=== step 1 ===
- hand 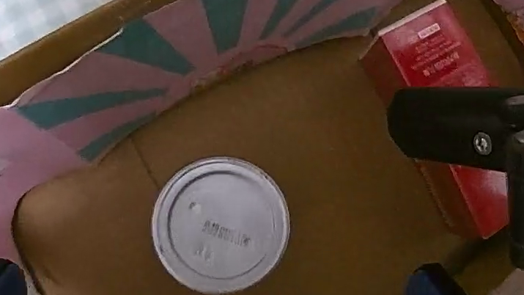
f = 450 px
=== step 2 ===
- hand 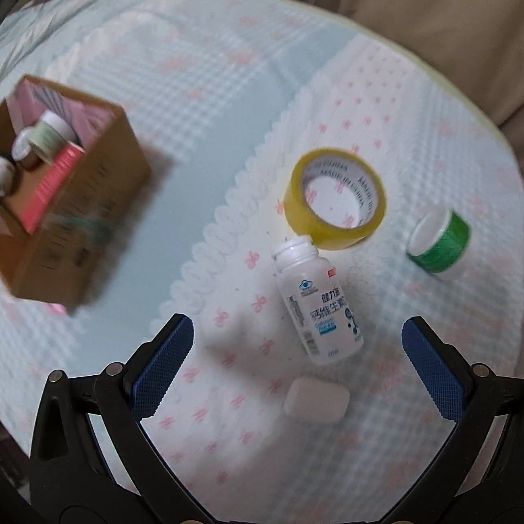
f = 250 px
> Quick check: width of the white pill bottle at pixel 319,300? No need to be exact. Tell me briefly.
Best guess: 44 mm.
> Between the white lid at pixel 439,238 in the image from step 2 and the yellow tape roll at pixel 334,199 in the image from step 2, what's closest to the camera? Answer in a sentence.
The white lid is closer to the camera.
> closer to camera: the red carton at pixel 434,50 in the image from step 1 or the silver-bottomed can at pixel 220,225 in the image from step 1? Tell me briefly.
The silver-bottomed can, I think.
